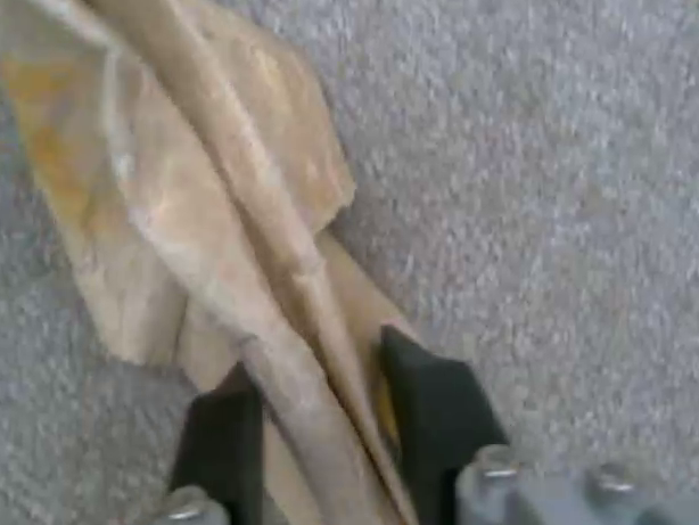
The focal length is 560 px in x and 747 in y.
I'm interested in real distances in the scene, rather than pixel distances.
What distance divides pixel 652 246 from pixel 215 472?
0.134 metres

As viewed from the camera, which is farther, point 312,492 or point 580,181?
point 580,181

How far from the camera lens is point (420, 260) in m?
0.149

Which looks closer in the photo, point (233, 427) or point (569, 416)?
point (233, 427)

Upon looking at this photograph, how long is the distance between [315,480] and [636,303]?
102 millimetres

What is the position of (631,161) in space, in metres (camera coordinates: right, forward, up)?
(0.078, 0.166, 0.021)

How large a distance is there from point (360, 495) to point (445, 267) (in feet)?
0.181

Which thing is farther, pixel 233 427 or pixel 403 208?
pixel 403 208

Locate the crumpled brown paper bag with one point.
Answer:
(202, 207)

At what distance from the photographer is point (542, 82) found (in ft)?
0.528

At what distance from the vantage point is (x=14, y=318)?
0.122 metres

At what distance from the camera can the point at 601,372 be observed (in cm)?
15.9

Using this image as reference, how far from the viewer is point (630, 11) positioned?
0.556ft

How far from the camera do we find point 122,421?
126 millimetres

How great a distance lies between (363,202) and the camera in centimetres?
14.6

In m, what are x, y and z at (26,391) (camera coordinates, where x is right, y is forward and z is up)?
(-0.075, 0.122, -0.022)

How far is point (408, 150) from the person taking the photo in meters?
0.150
